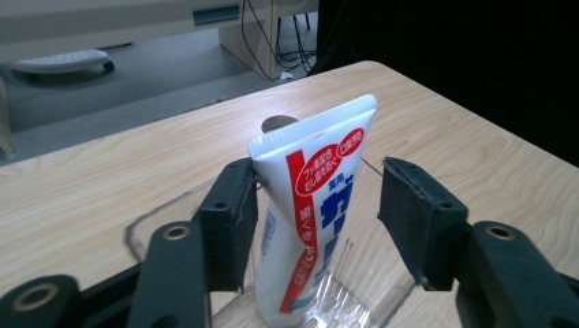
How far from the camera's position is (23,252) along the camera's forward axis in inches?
8.65

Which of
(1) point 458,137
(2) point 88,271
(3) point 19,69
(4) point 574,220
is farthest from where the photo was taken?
(3) point 19,69

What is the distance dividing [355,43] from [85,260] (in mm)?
1057

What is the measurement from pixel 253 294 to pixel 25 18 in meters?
1.20

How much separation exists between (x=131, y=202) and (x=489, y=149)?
388 mm

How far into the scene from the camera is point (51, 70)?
1.40m

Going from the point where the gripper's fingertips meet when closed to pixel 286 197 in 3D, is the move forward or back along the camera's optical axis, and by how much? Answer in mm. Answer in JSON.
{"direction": "back", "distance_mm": 18}

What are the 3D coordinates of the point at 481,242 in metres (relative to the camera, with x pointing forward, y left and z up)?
(0.061, -0.040, -0.017)

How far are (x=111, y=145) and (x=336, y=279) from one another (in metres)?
0.26

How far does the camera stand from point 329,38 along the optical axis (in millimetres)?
1143

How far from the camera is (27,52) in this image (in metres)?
0.98

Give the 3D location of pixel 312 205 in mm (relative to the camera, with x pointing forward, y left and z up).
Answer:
(98, -8, -14)

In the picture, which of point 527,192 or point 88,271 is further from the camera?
point 527,192

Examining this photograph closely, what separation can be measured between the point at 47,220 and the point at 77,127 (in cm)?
121.8

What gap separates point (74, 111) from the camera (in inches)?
51.39

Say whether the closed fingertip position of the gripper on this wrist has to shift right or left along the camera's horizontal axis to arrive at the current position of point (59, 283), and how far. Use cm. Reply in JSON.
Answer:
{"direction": "left", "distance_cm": 5.3}

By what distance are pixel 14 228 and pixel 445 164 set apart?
1.319 feet

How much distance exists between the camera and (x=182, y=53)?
178.2 cm

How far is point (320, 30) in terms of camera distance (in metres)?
1.18

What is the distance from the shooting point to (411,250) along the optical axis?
81mm

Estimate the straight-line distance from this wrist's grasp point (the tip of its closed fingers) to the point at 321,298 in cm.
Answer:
13.2

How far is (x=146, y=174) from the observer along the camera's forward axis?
28.3cm

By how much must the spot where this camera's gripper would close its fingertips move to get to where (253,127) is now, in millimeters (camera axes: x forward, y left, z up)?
(233, 51, 48)

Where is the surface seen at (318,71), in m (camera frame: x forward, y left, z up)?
(1.216, -0.126, 0.377)

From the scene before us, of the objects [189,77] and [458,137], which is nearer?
[458,137]

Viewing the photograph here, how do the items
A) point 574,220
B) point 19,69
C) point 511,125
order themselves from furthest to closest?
1. point 19,69
2. point 511,125
3. point 574,220
